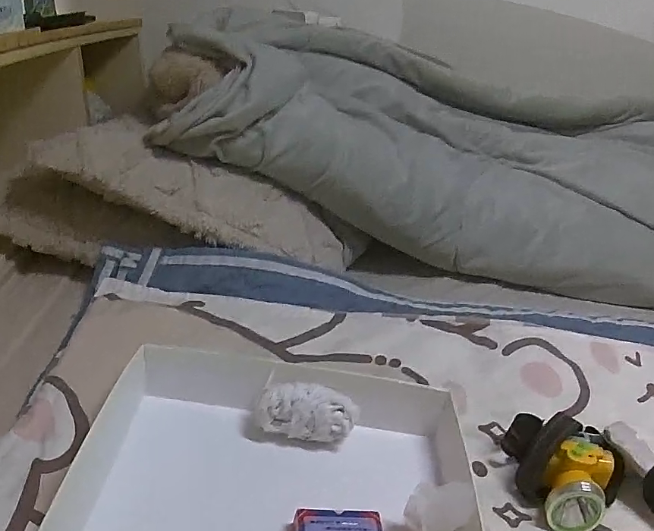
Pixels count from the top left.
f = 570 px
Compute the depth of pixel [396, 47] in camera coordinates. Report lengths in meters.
0.959 meters.

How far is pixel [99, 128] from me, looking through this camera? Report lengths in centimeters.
67.3 centimeters.

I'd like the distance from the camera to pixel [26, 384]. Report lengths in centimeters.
47.3 centimeters.

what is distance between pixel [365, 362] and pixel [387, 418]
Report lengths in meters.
0.083 meters.

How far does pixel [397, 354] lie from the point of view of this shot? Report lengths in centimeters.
56.3 centimeters.

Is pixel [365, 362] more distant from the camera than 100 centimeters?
No.

